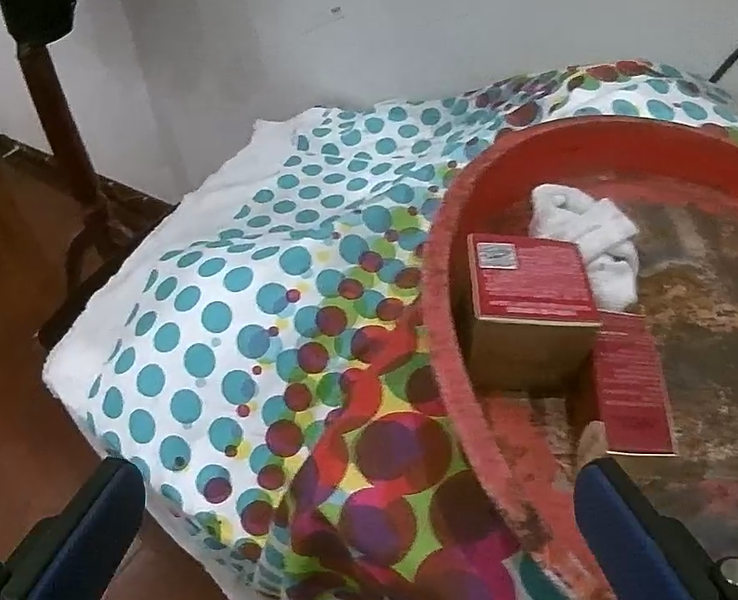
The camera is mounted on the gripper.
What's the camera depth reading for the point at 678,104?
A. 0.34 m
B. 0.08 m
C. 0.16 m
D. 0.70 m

A

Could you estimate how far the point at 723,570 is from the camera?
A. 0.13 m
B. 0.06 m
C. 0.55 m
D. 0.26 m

B

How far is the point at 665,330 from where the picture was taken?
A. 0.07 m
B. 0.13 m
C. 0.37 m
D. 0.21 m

D

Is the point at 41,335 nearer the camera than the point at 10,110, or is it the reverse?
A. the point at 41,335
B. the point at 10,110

A

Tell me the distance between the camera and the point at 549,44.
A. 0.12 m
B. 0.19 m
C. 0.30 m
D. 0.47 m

D

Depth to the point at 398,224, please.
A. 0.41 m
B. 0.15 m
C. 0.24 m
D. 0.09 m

A

